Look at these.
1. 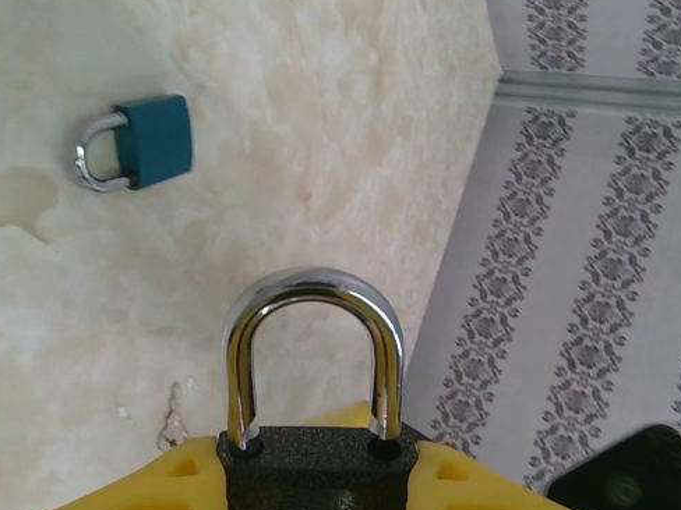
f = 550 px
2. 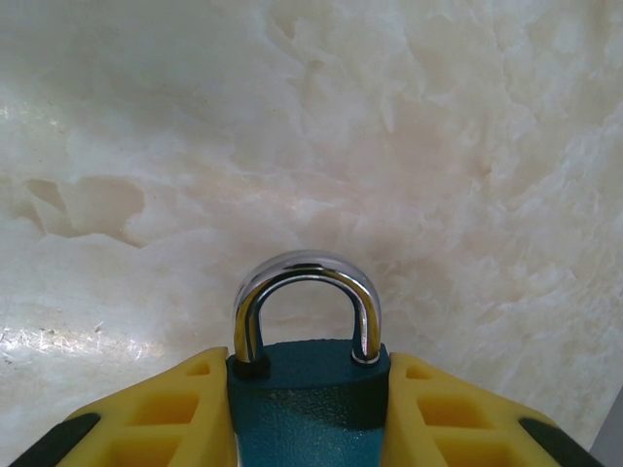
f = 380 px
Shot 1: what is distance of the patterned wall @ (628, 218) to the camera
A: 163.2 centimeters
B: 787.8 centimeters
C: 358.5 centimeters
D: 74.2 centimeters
D
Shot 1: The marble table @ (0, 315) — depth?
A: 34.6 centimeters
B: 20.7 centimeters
B
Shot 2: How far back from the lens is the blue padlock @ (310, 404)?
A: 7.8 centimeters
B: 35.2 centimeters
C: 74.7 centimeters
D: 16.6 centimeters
A
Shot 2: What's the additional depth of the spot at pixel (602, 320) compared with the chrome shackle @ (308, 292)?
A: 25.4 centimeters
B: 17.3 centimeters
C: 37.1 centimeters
B
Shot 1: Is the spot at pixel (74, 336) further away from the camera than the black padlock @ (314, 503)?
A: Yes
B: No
A
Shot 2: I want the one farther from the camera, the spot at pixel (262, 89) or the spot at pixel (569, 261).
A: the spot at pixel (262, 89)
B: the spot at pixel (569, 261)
B
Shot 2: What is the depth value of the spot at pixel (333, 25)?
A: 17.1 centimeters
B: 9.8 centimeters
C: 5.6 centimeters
A
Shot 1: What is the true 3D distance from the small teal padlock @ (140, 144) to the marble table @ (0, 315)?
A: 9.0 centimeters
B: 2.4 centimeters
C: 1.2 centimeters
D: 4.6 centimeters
A
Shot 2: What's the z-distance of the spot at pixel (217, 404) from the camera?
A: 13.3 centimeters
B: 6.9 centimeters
B
